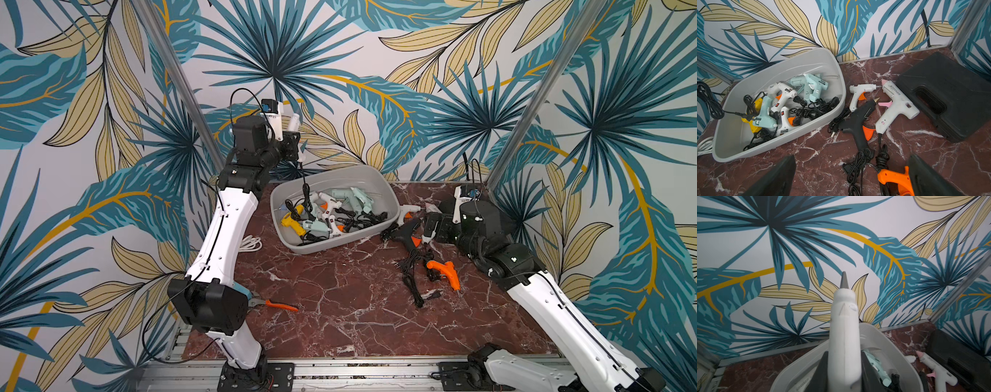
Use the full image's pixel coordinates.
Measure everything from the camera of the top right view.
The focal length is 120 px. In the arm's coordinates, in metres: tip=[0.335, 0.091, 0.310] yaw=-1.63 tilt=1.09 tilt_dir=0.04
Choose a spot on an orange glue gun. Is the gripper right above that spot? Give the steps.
Orange glue gun: at (895, 179)
Where the gripper would land: (871, 178)
Offset right in the image ≈ 0.060 m
Offset up in the image ≈ -0.004 m
Image right, in the arm's axes = (cos(yaw), sin(yaw)) = (cos(-1.63), sin(-1.63)) = (-0.059, -0.998)
Image up, in the arm's axes = (-sin(yaw), cos(yaw)) = (0.998, -0.059)
Move = offset right * image right + offset up * image up = 0.060 * (-0.059, -0.998) + (-0.004) * (0.998, -0.059) = (-0.008, -0.060) m
Target = tip + move = (0.335, 0.091) + (-0.008, -0.060) = (0.327, 0.031) m
Length of the move = sqrt((-0.008)^2 + (-0.060)^2) = 0.061 m
Lined up (within 0.02 m)? 0.061 >= 0.02, so no
